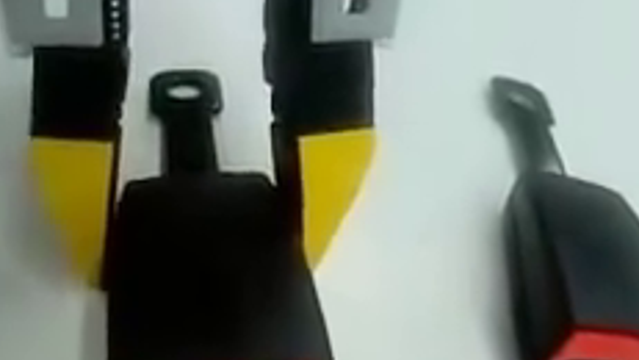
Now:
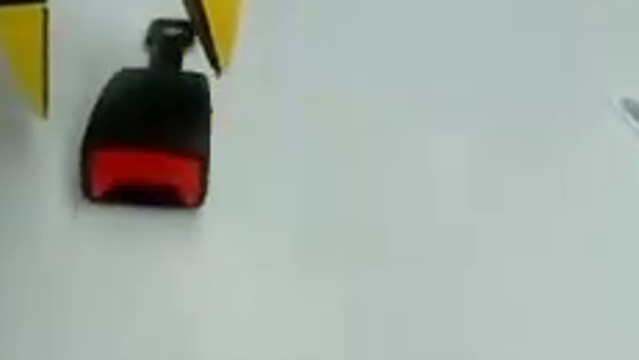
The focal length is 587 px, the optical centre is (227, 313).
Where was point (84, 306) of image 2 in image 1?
out of view
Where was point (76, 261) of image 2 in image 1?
out of view
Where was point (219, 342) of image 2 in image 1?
out of view
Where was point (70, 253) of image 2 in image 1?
out of view
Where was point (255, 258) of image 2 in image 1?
out of view
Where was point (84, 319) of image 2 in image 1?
out of view
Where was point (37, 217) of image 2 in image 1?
out of view
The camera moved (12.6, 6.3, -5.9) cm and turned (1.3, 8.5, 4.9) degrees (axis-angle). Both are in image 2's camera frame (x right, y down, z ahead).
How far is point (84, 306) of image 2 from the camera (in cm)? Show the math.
In image 1: out of view, so can't triangulate
Estimated depth ≈ 20.6 cm
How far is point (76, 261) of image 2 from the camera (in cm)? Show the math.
In image 1: out of view, so can't triangulate
Estimated depth ≈ 21.8 cm
